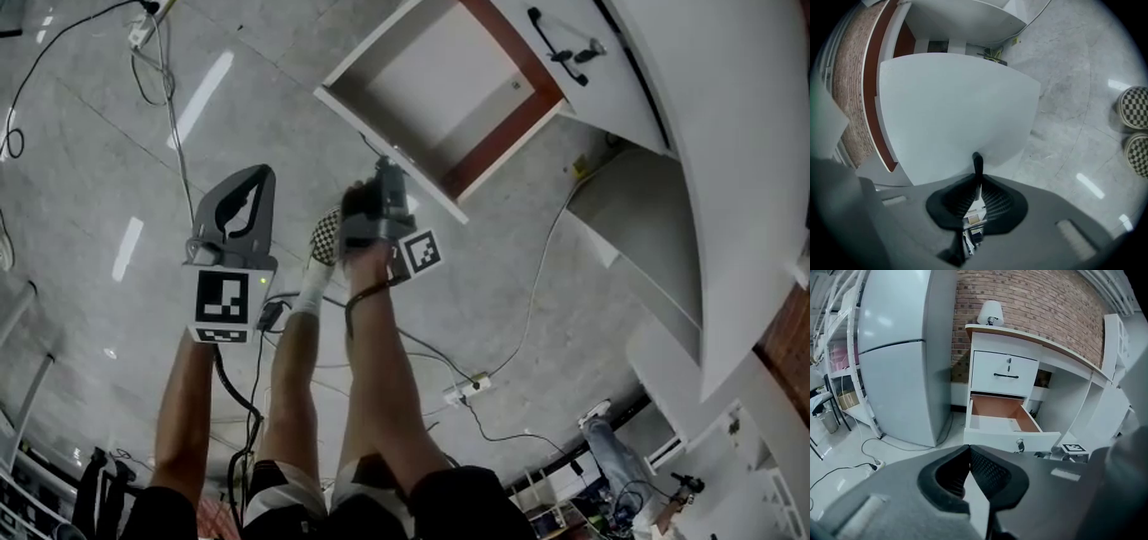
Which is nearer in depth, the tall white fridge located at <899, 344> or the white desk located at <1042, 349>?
the tall white fridge
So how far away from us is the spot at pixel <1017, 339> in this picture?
34.0 cm
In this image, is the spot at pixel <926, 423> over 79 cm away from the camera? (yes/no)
no
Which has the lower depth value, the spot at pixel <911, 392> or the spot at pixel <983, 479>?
the spot at pixel <983, 479>
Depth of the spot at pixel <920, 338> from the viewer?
27.3 cm
